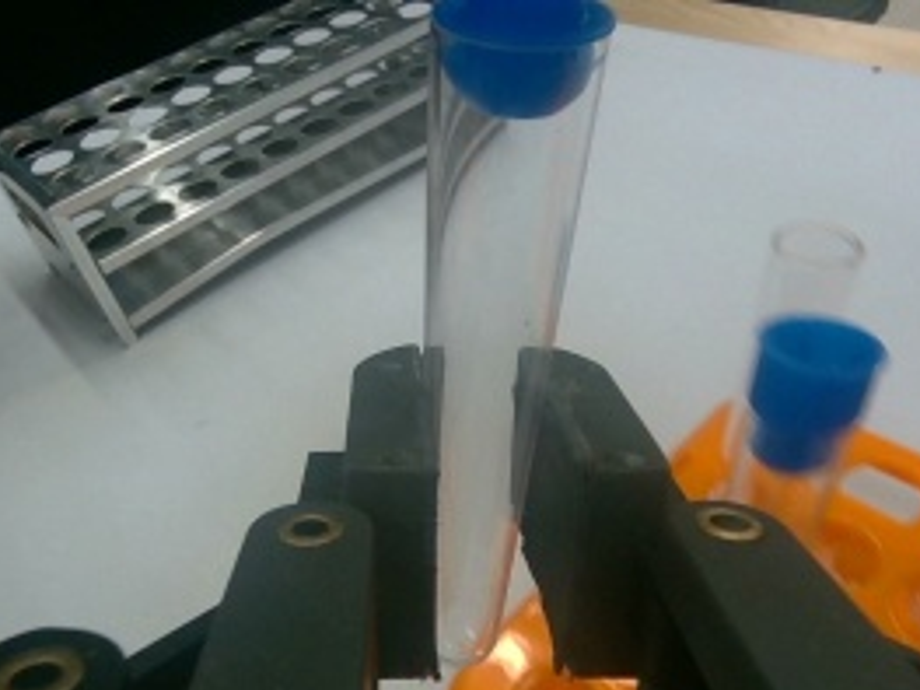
- Would panning the wrist camera slightly left bring the perforated metal rack located at x=106, y=166 nearer the image centre?
- yes
- If I poke the right side of the blue-capped tube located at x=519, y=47, as seen in the image, does it move closer to the blue cap located at x=823, y=359?
- no
- Suppose the blue-capped tube and the blue cap located at x=823, y=359 trade spots. Would the blue-capped tube then be the one farther left in the image?
- no
- Would the perforated metal rack located at x=106, y=166 get closer to the centre if the camera's view shifted left?
- yes
- Of the blue cap located at x=823, y=359 and the blue-capped tube, is the blue cap located at x=823, y=359 the one that isn't nearer the camera?
- yes
- With one ping from a sonar on the camera, would it pick up the echo off the blue cap located at x=823, y=359 after the one off the blue-capped tube?
- yes
